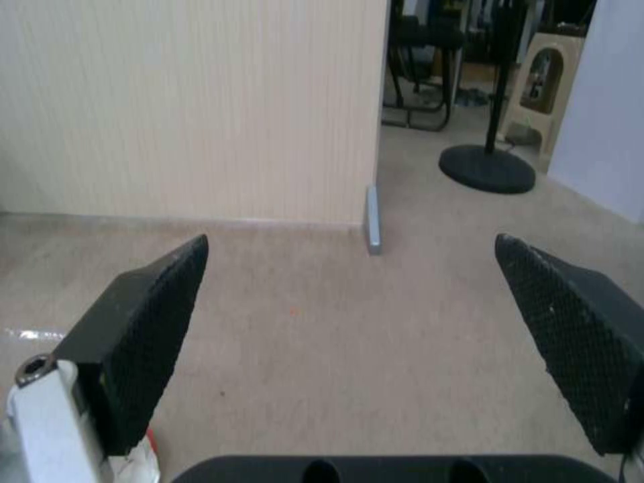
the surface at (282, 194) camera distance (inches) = 40.1
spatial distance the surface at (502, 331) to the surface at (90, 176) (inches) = 47.1
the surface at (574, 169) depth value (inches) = 50.4
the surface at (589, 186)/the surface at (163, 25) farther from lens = surface at (589, 186)
